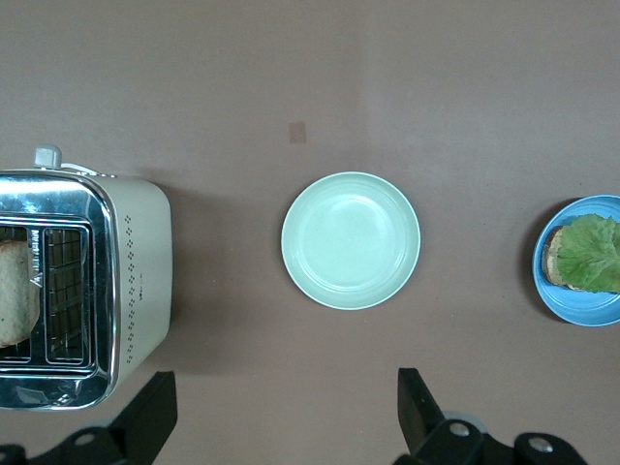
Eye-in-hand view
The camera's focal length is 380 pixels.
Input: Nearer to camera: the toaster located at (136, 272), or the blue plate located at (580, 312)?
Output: the toaster
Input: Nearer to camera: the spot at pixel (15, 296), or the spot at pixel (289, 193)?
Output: the spot at pixel (15, 296)
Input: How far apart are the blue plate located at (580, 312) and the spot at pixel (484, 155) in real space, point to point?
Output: 11.1 inches
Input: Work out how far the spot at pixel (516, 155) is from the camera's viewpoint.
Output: 21.9 inches
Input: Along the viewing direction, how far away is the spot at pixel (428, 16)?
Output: 20.9 inches
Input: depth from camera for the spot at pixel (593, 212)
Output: 22.1 inches
